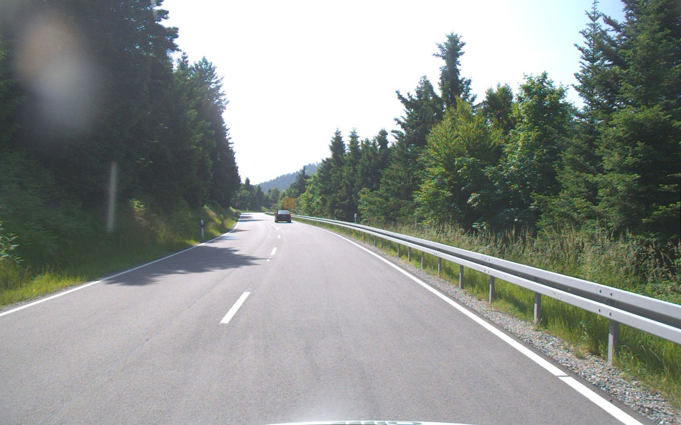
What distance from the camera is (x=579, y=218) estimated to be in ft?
61.7

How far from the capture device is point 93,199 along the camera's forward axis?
75.1 ft

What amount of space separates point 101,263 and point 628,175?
15189mm

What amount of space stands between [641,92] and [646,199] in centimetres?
278

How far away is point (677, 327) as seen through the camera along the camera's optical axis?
190 inches

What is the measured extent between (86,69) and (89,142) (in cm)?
309

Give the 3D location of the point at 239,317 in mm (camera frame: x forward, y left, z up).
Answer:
(8328, 1547, -1498)

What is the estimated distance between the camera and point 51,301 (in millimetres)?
10285

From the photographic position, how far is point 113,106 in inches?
940

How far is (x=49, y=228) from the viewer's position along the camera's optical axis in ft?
58.8

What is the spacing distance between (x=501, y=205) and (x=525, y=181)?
1668 millimetres

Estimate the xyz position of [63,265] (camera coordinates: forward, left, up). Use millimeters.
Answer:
(16421, 8106, -1533)

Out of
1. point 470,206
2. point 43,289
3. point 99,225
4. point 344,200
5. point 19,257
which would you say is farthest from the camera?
point 344,200

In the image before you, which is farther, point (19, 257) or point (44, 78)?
point (44, 78)

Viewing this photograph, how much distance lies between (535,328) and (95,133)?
19839mm

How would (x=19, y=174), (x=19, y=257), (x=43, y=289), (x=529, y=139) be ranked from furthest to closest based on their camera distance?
(x=529, y=139)
(x=19, y=174)
(x=19, y=257)
(x=43, y=289)

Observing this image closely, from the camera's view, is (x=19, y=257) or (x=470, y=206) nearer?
(x=19, y=257)

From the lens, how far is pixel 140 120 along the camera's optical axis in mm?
27228

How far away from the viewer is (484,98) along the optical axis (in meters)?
36.2

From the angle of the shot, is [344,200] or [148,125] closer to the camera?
[148,125]

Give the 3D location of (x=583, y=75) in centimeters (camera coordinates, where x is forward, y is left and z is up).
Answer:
(2137, -886, 476)

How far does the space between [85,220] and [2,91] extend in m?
5.26

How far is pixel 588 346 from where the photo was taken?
6.36 metres
